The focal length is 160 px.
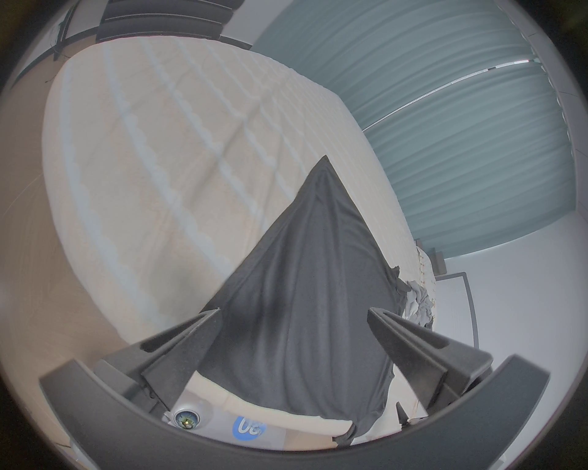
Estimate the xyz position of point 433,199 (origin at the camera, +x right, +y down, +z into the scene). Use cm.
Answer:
(139.3, -35.4, 122.6)

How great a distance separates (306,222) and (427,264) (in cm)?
149.7

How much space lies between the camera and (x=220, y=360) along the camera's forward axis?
0.384ft

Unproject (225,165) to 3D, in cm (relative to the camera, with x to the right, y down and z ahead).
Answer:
(-8.4, -8.6, 17.9)

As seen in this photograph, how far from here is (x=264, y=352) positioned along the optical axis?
0.145 meters

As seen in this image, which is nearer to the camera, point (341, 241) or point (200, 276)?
point (200, 276)

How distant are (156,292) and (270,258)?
0.122 meters

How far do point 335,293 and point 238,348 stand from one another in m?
0.177

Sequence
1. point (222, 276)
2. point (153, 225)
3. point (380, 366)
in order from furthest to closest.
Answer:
point (380, 366), point (222, 276), point (153, 225)

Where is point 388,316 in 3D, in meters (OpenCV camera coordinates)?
(0.054, 0.046, 0.075)

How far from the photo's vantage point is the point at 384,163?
1.309m

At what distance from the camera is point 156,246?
4.43 inches

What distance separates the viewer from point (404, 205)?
1423 mm

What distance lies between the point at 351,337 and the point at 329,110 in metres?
0.812

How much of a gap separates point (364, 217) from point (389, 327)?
1.405ft

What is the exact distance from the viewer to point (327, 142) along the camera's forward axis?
1.390 feet

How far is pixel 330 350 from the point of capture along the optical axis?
21.3 centimetres

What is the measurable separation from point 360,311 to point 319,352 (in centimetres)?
14.3

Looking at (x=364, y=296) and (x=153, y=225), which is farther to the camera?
(x=364, y=296)

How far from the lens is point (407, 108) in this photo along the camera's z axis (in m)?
0.933

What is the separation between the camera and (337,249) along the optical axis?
29.1 cm

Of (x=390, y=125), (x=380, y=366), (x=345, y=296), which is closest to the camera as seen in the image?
(x=345, y=296)
